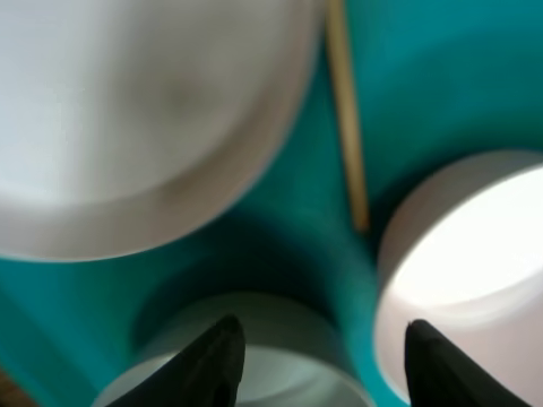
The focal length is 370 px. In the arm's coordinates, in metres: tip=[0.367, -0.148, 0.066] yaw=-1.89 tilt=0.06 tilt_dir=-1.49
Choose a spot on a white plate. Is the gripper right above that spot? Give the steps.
White plate: at (132, 95)
Where the gripper would land: (315, 218)
Error right in the picture: about -0.064 m
Error up in the picture: about 0.051 m
Picture right, in the arm's axes = (cos(yaw), sin(yaw)) = (cos(-1.89), sin(-1.89)) = (-0.314, -0.949)
Picture up, in the arm's axes = (-sin(yaw), cos(yaw)) = (0.949, -0.314)
Move = error right * picture right + error up * picture up = -0.064 * (-0.314, -0.949) + 0.051 * (0.949, -0.314) = (0.068, 0.045) m
New position = tip + move = (0.367, -0.148) + (0.068, 0.045) = (0.435, -0.103) m
Distance to move = sqrt(0.068^2 + 0.045^2) = 0.082 m
Lined up (within 0.02 m)? 0.082 >= 0.02, so no
